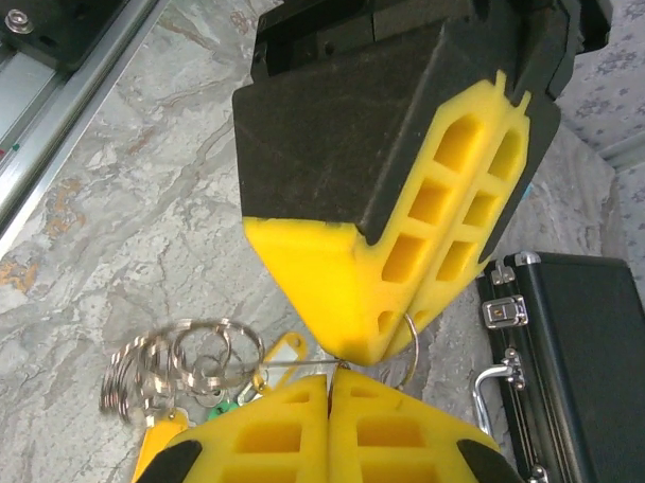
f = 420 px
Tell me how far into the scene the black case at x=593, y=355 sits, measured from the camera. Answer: The camera is 14.5in from the black case at x=593, y=355.
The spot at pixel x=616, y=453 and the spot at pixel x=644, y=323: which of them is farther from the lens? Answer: Looks like the spot at pixel x=644, y=323.
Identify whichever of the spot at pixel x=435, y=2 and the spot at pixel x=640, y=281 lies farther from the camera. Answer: The more distant is the spot at pixel x=640, y=281.
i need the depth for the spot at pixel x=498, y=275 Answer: The spot at pixel x=498, y=275 sits about 15.2in away.
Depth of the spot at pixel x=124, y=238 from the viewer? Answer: Estimated at 9.8in.
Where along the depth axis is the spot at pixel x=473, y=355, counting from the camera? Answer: About 15.0in.
